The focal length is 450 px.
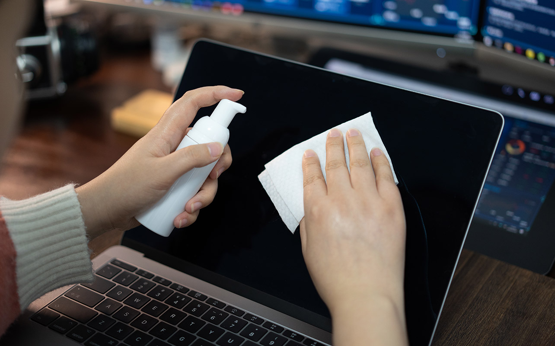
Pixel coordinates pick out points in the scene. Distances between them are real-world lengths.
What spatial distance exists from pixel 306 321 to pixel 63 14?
816 mm

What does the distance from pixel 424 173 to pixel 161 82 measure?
0.70 m

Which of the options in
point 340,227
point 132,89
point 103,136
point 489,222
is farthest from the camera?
point 132,89

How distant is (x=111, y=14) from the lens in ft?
3.97

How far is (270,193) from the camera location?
1.50 ft

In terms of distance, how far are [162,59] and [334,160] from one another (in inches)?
28.9

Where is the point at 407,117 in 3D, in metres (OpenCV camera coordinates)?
(0.13, -0.05, 0.44)

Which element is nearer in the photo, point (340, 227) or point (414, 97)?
point (340, 227)

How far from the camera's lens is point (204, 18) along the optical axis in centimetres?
88

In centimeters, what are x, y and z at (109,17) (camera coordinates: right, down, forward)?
(-45, -42, 120)

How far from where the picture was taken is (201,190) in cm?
45

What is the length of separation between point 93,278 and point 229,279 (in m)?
0.13

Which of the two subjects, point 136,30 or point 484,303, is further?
point 136,30

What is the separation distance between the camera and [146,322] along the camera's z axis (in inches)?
15.9

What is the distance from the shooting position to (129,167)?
42 centimetres

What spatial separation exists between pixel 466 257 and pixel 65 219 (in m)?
0.44

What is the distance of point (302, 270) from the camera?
0.43 metres

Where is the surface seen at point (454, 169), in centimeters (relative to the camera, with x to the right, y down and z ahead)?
(16, 0, 41)

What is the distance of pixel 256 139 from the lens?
49 cm

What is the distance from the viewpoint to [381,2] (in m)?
0.77

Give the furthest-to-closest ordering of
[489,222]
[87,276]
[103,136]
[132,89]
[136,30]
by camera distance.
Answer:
[136,30] > [132,89] > [103,136] > [489,222] > [87,276]

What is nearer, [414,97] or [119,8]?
[414,97]

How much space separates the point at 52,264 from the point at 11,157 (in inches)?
15.9
